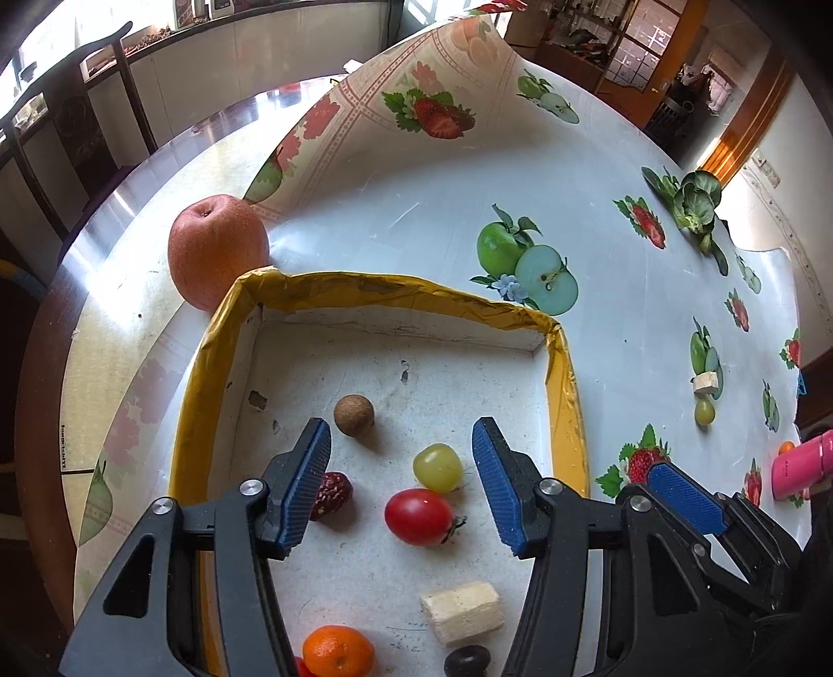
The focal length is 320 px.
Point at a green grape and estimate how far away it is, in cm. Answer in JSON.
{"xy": [438, 467], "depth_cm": 14.8}
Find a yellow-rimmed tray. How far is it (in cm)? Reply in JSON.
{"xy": [565, 386], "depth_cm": 16.5}
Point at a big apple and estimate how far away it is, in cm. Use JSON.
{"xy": [219, 251], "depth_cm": 15.4}
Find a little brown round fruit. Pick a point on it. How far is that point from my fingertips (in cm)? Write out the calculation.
Where the fingertips would meet: at (400, 425), depth ≈ 13.1 cm
Little brown round fruit: at (354, 414), depth ≈ 15.3 cm
Forward = object depth − fingertip depth = 15.3 − 13.1 = 2.2 cm
Right of the fingertips ≈ -2.2 cm
Down from the fingertips ≈ 0.1 cm
Distance = √(forward² + right² + down²) = √(2.2² + (-2.2)² + 0.1²) = 3.1 cm
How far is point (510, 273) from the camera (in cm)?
23.0
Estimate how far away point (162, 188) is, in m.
0.281
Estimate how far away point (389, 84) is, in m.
0.227
